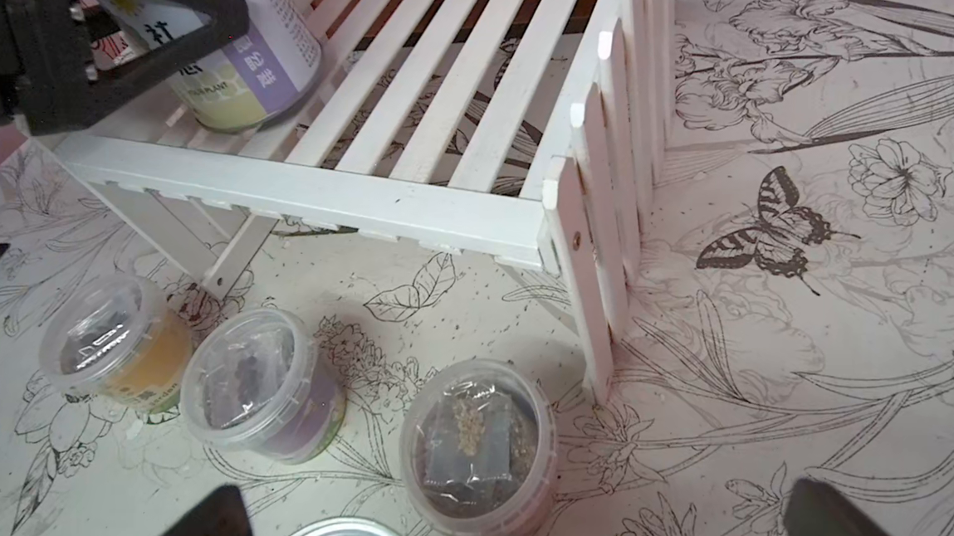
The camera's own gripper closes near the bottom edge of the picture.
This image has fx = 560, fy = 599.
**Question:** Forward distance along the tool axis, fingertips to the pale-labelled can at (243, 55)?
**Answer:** 19.5 cm

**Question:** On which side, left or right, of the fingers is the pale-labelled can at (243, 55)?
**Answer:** left

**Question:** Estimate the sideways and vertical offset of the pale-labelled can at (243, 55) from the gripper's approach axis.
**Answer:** left by 12.9 cm / up by 2.8 cm

